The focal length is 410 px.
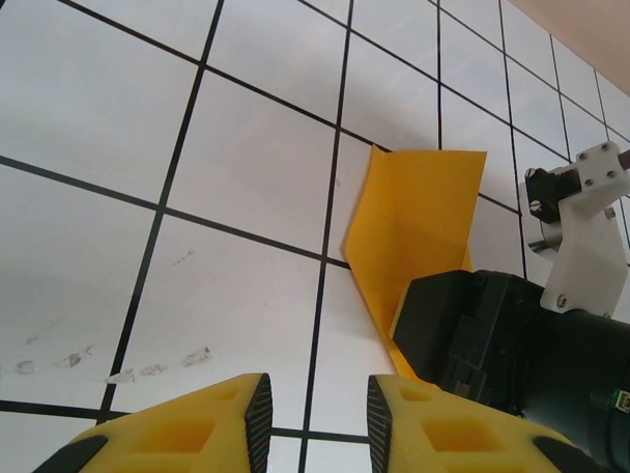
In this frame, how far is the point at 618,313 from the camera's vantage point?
1.356 ft

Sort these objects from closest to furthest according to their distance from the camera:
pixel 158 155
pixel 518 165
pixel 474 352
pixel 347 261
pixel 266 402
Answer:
pixel 266 402 → pixel 474 352 → pixel 158 155 → pixel 347 261 → pixel 518 165

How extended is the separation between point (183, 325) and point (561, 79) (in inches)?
21.30

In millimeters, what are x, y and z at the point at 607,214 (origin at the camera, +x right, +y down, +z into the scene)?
(143, -11, 198)

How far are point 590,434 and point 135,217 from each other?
0.21 metres

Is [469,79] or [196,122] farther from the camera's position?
[469,79]

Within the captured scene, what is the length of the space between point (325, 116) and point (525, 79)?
30.2 centimetres

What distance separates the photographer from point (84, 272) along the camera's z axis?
187mm

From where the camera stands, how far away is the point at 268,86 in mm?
274

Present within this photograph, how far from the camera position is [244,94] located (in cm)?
26.2

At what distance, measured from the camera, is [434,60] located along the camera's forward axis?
0.38 metres

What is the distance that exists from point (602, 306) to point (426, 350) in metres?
0.08

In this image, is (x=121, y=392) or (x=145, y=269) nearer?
(x=121, y=392)

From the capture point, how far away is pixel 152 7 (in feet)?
0.81

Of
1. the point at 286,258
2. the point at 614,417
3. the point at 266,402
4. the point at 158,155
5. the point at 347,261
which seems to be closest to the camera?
the point at 266,402

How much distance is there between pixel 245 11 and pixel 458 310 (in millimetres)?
241

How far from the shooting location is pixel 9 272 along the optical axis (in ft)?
0.57

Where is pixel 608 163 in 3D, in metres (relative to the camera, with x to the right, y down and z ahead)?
(0.132, -0.033, 0.183)

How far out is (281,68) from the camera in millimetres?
285

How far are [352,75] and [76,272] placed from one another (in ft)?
0.78

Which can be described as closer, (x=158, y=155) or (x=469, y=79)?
(x=158, y=155)

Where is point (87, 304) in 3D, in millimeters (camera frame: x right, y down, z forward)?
(-103, 31, 183)

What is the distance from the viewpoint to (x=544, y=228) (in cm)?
19.7
